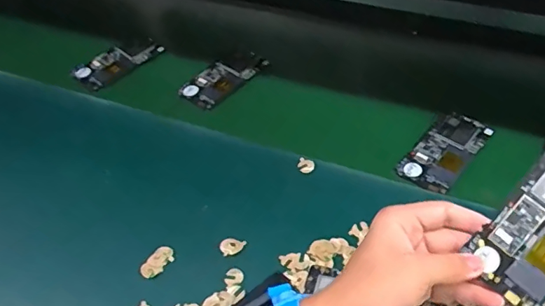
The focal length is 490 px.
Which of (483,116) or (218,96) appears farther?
(483,116)

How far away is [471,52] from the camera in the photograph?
0.82m

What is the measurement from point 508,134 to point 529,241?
257mm

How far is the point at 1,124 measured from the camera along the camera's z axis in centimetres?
76.7

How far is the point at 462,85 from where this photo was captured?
858 mm

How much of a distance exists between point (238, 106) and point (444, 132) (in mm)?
289

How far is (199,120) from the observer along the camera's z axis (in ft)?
2.25

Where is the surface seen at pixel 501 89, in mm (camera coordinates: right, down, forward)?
(417, -117, 860)

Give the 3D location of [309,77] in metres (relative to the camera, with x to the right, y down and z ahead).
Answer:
(0.066, -0.132, 0.867)

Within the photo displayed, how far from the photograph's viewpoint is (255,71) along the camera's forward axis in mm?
708

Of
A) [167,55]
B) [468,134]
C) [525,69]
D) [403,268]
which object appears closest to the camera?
[403,268]

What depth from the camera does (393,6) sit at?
0.74 m

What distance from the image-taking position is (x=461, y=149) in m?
0.56

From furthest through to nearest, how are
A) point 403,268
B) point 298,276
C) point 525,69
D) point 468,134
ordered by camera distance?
point 525,69
point 468,134
point 298,276
point 403,268

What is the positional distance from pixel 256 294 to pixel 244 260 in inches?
3.24

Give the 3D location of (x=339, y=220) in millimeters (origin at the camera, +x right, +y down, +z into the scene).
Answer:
(71, 72, 511)

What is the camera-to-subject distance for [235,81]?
27.19 inches

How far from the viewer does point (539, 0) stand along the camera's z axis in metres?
0.62

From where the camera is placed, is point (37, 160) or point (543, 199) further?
point (37, 160)

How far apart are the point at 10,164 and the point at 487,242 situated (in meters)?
0.75

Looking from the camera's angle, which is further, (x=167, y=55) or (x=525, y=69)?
(x=525, y=69)

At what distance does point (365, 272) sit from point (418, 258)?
0.04 metres

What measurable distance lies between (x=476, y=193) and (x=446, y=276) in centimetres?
22.3
